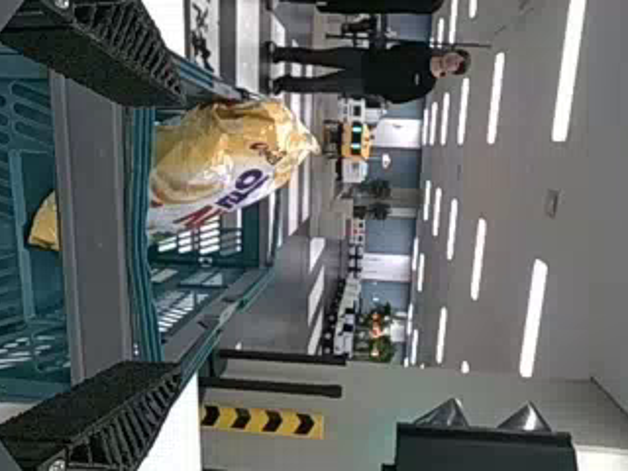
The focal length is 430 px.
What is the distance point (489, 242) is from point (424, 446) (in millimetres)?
4693

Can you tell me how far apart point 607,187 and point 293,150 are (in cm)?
331.1

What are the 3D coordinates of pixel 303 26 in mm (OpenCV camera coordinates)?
(-124, -2522, 5117)

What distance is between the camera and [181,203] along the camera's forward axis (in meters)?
0.367

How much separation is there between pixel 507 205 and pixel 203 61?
4119 mm

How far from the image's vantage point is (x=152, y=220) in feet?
1.235

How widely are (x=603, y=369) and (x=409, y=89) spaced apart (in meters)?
2.645

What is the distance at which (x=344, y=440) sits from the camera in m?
2.495

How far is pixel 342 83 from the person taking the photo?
3.742 meters

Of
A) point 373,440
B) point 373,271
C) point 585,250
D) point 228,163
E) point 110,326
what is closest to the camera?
point 110,326

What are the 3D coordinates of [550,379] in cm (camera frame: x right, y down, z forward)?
(172.1, 105.3, 296.6)

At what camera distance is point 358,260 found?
33.431 ft

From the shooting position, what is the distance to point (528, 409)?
73.63 inches

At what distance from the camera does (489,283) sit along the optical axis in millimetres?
5736

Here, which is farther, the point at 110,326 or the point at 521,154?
the point at 521,154

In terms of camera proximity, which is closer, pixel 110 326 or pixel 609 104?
pixel 110 326

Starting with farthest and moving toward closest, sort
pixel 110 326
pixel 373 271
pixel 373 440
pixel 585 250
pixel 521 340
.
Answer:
pixel 373 271
pixel 521 340
pixel 585 250
pixel 373 440
pixel 110 326

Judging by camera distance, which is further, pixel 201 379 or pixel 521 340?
pixel 521 340

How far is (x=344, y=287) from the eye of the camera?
9900 millimetres

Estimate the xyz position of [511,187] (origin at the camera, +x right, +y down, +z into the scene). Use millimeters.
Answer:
(2435, -596, 5075)

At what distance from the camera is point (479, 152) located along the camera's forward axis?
671.6 cm

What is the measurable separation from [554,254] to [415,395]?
6.517 feet

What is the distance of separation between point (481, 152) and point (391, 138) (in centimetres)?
323.1
